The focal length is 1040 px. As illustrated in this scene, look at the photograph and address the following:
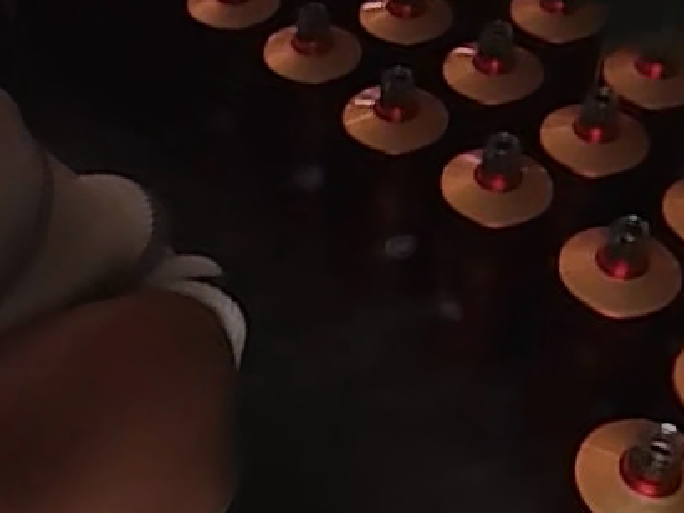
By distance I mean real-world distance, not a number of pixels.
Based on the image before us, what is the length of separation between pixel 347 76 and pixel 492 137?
0.154m

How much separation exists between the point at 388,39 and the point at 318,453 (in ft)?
1.152

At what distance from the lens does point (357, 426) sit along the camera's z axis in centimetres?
83.7

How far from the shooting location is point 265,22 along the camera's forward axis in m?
0.901

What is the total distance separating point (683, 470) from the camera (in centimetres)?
57.2

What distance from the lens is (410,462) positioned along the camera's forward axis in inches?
32.04

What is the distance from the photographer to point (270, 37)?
0.891 m

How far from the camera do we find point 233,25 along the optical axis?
91.3 cm

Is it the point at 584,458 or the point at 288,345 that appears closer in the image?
the point at 584,458

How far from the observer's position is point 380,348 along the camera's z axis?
33.48 inches

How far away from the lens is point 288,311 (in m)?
0.895

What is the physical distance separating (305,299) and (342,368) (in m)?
0.072

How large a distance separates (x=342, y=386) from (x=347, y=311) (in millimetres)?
64

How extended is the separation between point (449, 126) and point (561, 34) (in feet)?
0.593

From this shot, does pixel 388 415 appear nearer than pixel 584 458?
No

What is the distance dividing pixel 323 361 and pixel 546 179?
9.38 inches

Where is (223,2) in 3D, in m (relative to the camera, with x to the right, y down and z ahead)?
(-0.104, -0.222, 0.918)

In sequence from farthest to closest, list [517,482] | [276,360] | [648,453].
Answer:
[276,360] > [517,482] > [648,453]

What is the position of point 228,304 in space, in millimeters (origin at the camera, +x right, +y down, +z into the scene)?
(-32, 14, 296)

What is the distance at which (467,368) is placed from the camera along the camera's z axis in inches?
32.27

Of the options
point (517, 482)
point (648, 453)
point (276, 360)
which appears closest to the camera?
point (648, 453)

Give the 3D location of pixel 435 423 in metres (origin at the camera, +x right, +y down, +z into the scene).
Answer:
(0.074, 0.131, 0.817)
